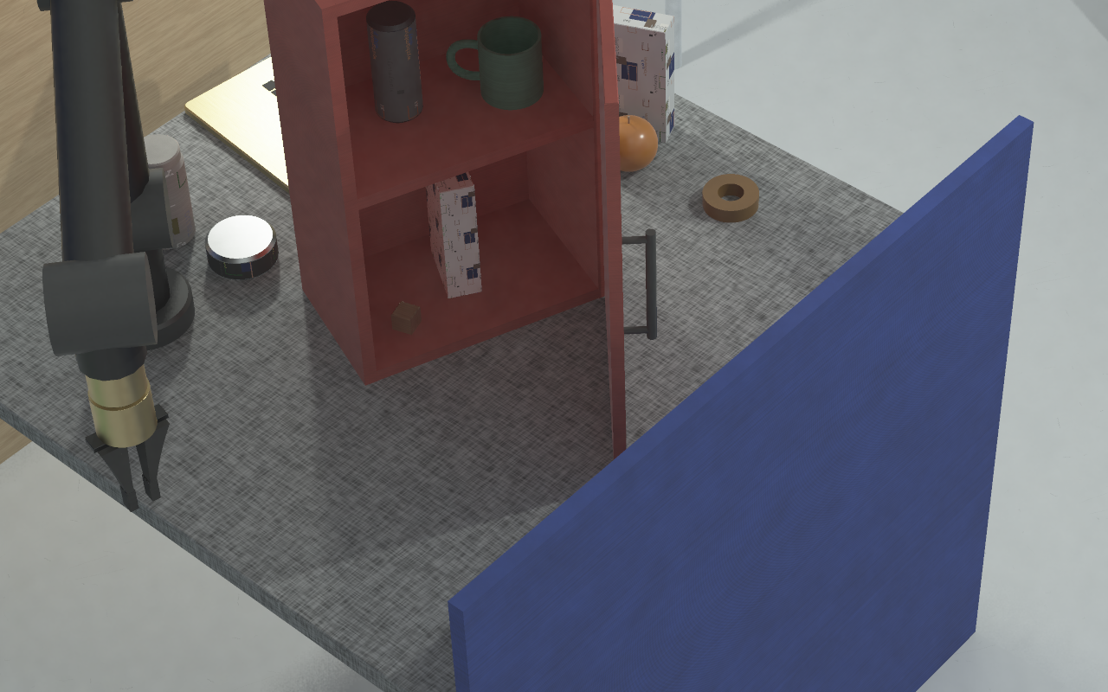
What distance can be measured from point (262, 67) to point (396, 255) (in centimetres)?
41.5

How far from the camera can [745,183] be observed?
3304 mm

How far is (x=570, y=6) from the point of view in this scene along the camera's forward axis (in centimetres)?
295.2

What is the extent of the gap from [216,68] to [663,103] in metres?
0.858

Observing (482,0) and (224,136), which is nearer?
(482,0)

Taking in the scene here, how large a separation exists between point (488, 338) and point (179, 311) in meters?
0.358

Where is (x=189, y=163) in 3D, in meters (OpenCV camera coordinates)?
(-0.454, -0.228, 3.397)

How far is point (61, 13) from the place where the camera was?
2.826m

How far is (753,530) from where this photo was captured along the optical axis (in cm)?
299.1

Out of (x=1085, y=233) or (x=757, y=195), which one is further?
(x=1085, y=233)

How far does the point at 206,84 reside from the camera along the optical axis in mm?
3932

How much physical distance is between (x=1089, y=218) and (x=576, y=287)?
136.1 cm

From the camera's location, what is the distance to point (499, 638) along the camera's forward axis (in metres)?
2.657

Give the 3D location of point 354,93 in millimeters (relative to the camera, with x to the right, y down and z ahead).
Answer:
(-223, -282, 3047)

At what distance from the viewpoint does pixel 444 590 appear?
2.881 meters

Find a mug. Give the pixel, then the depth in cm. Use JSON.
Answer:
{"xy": [505, 62], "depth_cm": 297.1}

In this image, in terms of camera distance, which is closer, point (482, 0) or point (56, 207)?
point (482, 0)

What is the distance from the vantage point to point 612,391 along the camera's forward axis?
2.884m
